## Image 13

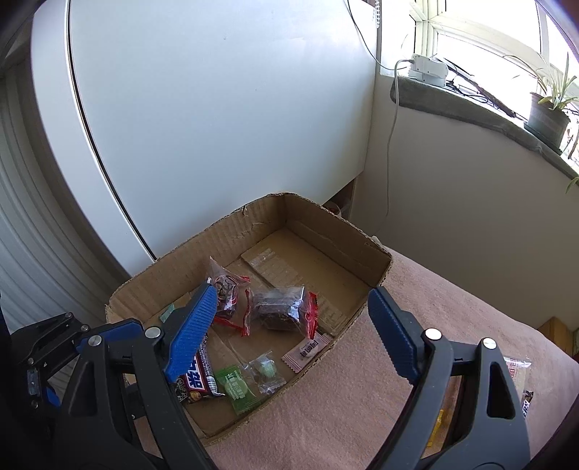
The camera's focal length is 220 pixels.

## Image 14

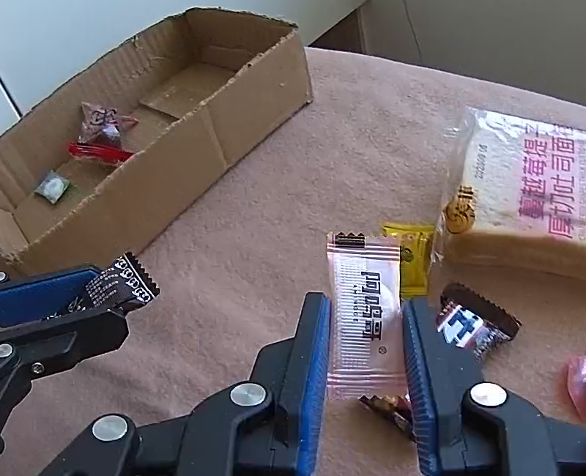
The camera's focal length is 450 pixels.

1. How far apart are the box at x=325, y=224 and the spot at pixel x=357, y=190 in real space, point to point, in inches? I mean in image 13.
19.9 in
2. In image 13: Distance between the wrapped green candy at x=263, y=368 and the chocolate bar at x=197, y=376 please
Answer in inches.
2.4 in
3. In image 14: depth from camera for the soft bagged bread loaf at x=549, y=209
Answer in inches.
7.6 in
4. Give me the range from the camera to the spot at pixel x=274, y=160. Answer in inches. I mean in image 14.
12.3 in
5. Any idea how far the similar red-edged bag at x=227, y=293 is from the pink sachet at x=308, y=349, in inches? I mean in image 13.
3.7 in
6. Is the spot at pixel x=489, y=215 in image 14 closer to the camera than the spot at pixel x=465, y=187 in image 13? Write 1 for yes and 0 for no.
1
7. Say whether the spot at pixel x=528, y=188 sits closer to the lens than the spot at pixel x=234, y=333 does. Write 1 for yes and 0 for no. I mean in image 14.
1
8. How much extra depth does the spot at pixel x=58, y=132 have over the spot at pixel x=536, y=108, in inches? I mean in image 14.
2.8 in
